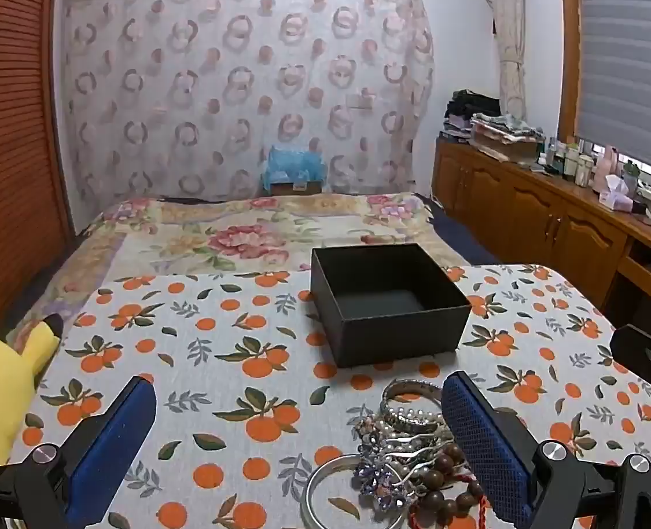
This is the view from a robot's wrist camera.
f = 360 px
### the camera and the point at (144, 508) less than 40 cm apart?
Yes

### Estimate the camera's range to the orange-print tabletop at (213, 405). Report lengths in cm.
26.4 cm

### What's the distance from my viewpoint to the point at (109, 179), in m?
1.908 m

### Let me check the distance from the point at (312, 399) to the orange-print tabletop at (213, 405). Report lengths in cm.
8.2 cm

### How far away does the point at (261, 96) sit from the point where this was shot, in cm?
193.8 cm

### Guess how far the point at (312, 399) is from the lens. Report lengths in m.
0.281 m

